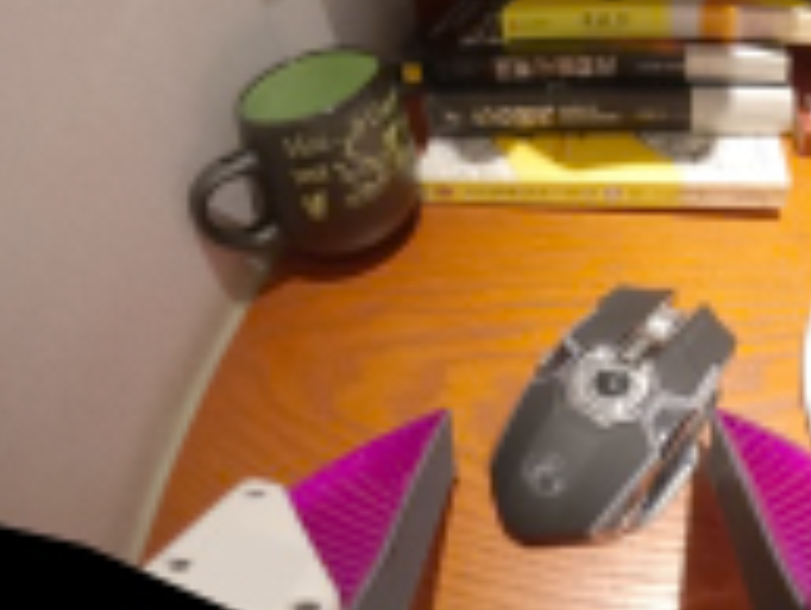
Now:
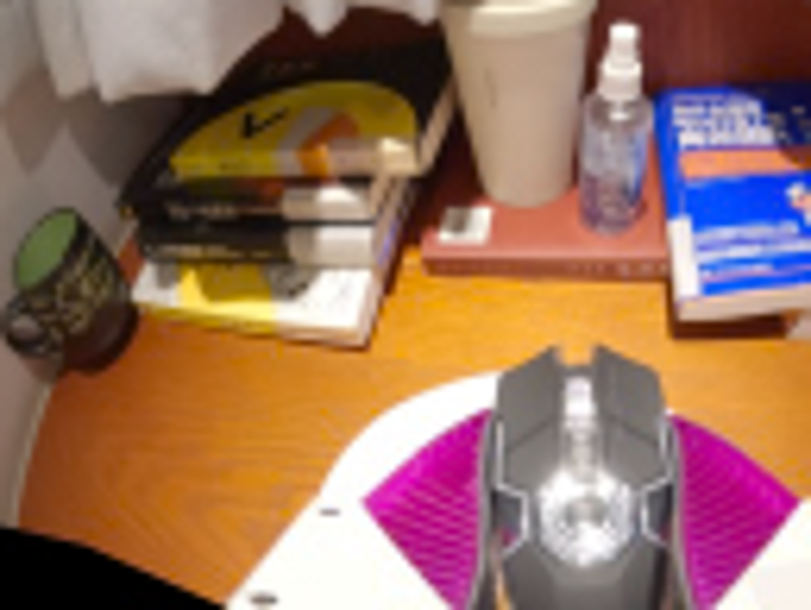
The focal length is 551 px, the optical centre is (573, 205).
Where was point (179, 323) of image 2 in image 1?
[500, 204]
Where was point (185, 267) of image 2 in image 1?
[507, 139]
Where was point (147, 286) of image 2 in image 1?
[445, 162]
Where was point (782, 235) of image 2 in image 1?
out of view
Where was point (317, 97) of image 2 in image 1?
out of view
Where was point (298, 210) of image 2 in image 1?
[706, 67]
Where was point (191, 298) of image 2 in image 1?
[536, 167]
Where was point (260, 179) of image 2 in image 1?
[640, 38]
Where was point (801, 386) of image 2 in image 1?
out of view
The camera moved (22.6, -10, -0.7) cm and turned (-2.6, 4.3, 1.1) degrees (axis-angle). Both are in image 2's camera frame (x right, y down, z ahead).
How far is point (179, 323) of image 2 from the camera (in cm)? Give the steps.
Same point in image 1: (500, 204)
Lens distortion: too large to triangulate
Depth ≈ 32.5 cm
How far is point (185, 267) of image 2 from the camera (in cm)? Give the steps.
Same point in image 1: (507, 139)
Lens distortion: too large to triangulate
Depth ≈ 33.4 cm
